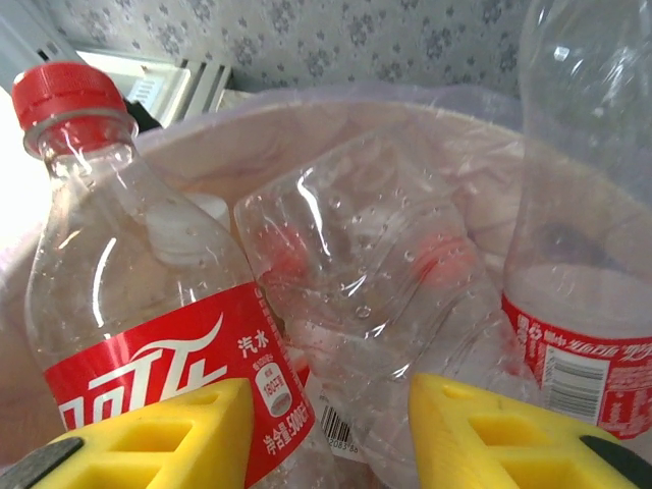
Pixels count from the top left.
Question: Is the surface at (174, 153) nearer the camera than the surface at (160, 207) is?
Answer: No.

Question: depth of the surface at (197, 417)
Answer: About 71 mm from the camera.

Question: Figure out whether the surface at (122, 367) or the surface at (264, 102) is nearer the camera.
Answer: The surface at (122, 367) sits closer.

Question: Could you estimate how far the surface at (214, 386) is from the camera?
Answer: Close to 85 mm.

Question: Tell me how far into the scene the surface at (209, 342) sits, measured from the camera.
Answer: That's 95 mm.

